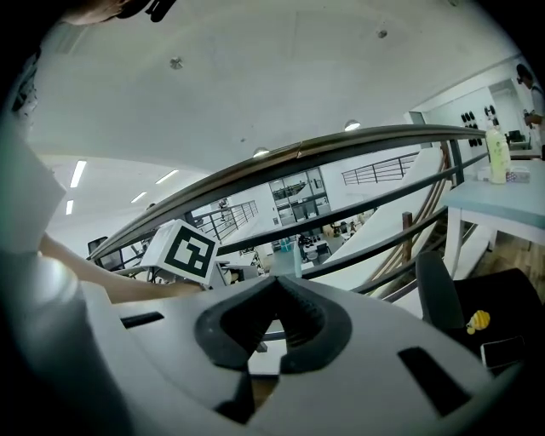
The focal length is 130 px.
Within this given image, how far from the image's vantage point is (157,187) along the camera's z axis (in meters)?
4.01

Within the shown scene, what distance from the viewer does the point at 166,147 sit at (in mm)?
1869

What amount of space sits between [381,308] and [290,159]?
14.14 inches

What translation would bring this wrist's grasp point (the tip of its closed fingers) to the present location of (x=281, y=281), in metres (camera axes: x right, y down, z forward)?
(0.011, 0.001, -0.009)

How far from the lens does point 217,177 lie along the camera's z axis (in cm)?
35.6

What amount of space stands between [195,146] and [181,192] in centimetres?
324.9

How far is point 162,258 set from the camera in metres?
0.11

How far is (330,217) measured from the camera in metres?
0.38

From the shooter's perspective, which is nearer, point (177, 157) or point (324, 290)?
point (324, 290)

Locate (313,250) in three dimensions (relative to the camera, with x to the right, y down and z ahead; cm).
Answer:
(160.7, 153.4, 530.1)

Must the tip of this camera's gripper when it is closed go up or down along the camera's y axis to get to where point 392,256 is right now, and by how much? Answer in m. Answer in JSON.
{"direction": "down", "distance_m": 0.738}

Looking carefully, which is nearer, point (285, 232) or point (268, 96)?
point (285, 232)

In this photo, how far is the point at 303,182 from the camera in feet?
21.75

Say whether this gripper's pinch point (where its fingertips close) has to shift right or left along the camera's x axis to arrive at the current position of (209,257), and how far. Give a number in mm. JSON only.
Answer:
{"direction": "left", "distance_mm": 80}

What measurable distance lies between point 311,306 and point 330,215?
0.35 m

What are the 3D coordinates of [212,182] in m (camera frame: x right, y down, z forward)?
(-0.191, -0.097, 0.358)

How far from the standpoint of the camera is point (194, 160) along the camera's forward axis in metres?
2.77

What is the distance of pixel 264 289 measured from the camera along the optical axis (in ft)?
0.29

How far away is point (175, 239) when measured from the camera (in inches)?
5.03

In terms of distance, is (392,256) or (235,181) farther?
(392,256)

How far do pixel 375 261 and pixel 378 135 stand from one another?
2.47 meters

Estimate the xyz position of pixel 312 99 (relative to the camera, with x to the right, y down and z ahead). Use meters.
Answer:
(0.998, -3.156, 2.744)

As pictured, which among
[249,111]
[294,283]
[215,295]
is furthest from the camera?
[249,111]

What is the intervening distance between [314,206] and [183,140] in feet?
20.55

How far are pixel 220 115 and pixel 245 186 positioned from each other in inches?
140.58

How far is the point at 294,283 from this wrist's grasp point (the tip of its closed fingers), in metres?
0.03

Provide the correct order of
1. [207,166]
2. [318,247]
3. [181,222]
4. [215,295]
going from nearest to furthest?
1. [215,295]
2. [181,222]
3. [207,166]
4. [318,247]
